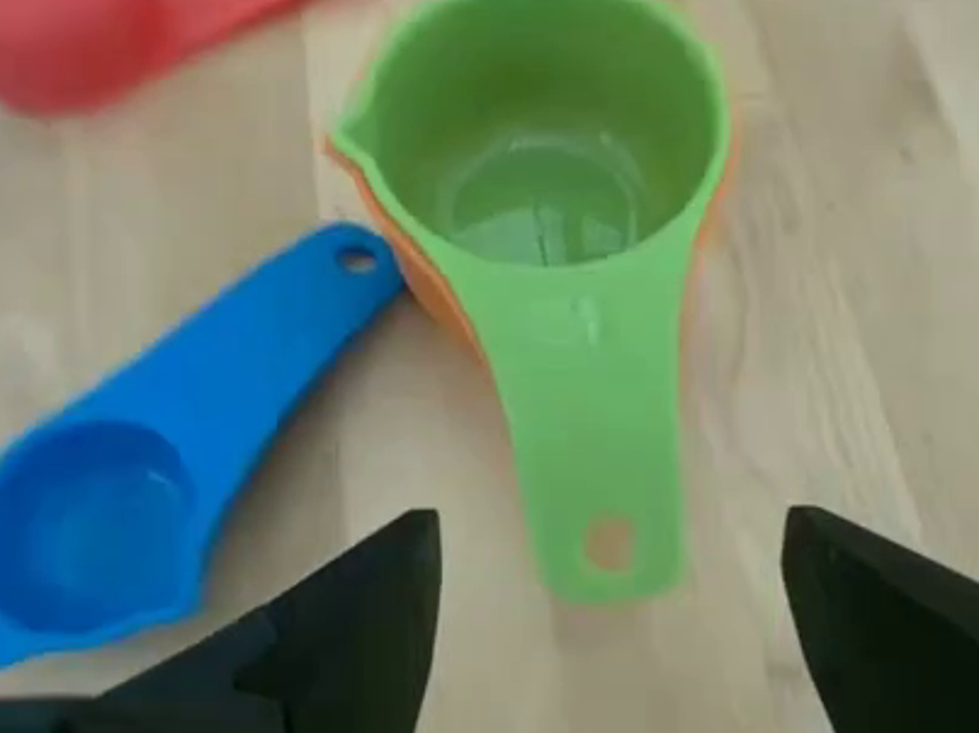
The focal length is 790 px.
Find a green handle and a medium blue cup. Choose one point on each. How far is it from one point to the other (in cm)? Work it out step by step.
Green handle: pixel (574, 324), depth ~ 15.2 cm
Medium blue cup: pixel (100, 501), depth ~ 18.8 cm
Gap across the image ~ 11.8 cm
Depth gap = 18.8 - 15.2 = 3.6 cm
Straight-line distance = sqrt(gap across the image**2 + depth gap**2) = sqrt(11.8**2 + 3.6**2) = 12.3 cm
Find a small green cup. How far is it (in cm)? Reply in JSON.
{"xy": [533, 132], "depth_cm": 20.9}
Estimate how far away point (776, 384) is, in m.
0.208
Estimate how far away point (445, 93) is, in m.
0.192
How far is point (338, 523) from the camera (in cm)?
19.6
